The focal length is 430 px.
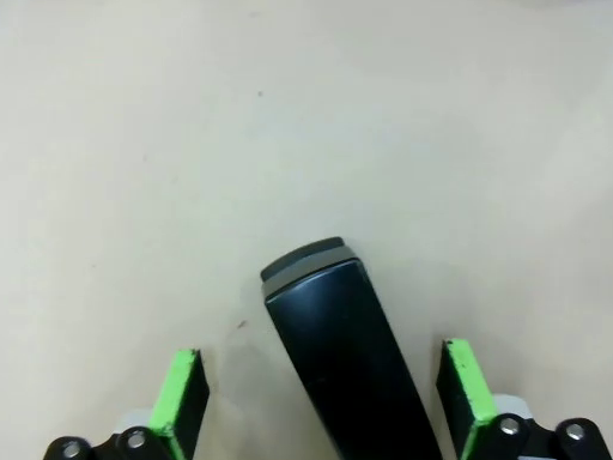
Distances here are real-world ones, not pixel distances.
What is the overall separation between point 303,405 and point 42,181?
141 mm

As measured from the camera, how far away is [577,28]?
16.6 cm

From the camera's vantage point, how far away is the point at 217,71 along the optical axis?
165 millimetres

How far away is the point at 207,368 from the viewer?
0.154 meters

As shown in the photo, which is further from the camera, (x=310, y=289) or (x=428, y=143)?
(x=428, y=143)

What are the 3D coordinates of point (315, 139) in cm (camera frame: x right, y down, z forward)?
(0.3, -3.4, 16.2)

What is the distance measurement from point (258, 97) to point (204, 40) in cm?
3.6

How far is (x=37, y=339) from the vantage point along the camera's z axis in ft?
0.509

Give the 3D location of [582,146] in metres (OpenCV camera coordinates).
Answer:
(0.119, -0.037, 0.161)

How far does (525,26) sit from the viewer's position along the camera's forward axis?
16.6 cm

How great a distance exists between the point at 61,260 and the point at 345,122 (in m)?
0.126

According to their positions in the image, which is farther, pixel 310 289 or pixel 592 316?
pixel 592 316

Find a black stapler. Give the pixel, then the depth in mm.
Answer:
(350, 370), 113 mm

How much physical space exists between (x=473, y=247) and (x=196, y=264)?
0.104m

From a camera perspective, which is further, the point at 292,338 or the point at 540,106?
the point at 540,106

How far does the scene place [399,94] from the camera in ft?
0.536

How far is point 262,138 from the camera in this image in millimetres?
162

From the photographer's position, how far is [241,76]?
0.540 ft
